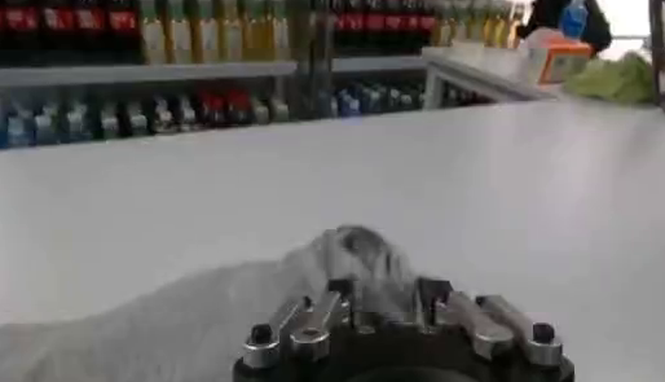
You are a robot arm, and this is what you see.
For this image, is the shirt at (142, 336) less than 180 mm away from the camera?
No
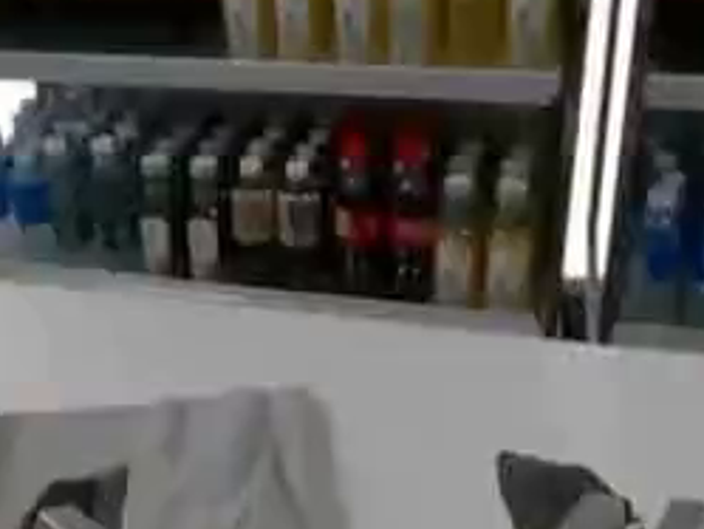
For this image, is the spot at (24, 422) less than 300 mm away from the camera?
No
